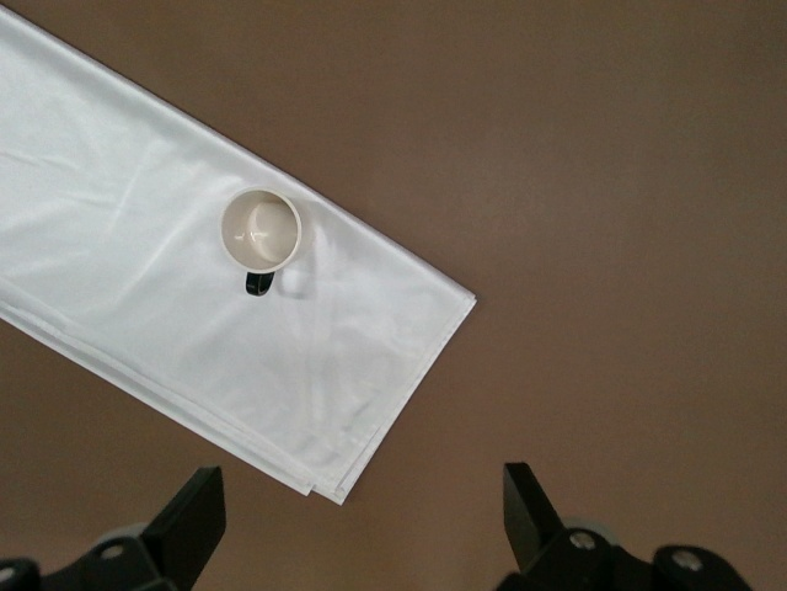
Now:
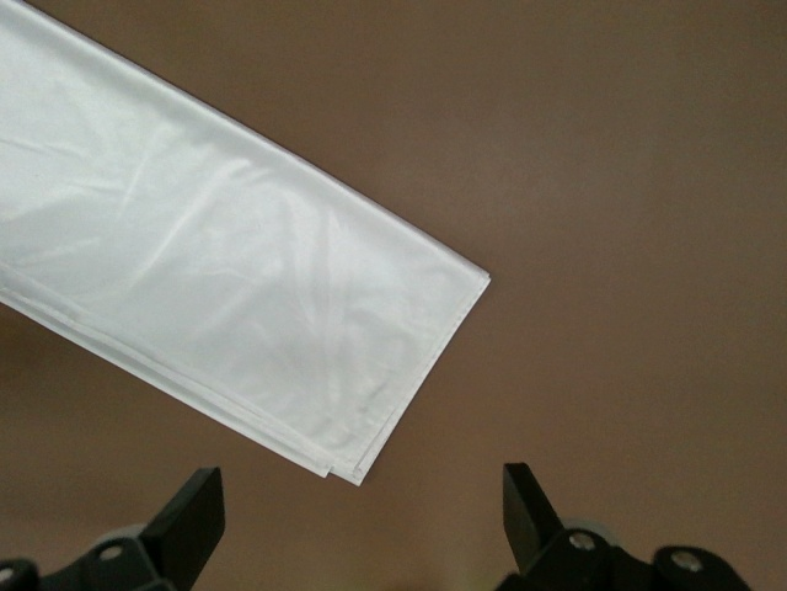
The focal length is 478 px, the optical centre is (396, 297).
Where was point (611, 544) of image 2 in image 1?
on the gripper
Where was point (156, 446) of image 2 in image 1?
[139, 459]
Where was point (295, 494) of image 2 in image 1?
[277, 511]
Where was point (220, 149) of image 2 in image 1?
[212, 166]
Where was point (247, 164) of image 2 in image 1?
[239, 181]
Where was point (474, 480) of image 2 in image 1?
[456, 502]
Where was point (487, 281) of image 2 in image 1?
[473, 302]
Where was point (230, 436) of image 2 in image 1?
[213, 451]
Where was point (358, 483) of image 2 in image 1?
[340, 502]
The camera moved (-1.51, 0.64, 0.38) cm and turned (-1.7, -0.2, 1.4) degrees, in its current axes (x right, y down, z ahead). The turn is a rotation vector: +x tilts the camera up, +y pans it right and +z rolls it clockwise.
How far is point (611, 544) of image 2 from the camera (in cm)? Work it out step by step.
In image 1: it moves with the camera, so can't triangulate
Depth by eye ~ 10.2 cm
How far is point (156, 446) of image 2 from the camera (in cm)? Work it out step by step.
In image 1: (139, 459)
Lens distortion: small
Corrected for the turn = (139, 459) rotated by (1.7, 0.2, -1.4) degrees = (147, 449)
Parallax in x = 147 - 156 = -9 px, too small to triangulate
Depth by eye ~ 67.1 cm
